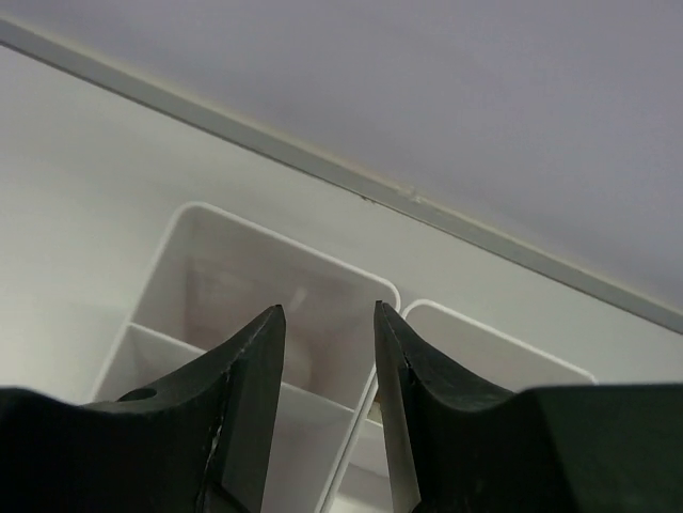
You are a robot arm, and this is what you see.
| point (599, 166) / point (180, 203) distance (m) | 0.327 |
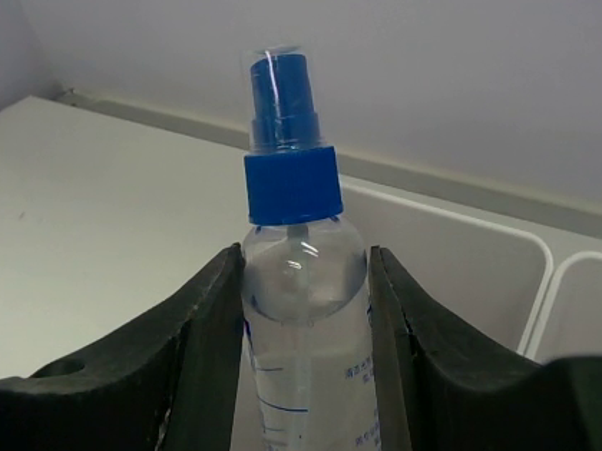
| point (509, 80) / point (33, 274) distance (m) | 0.347 |
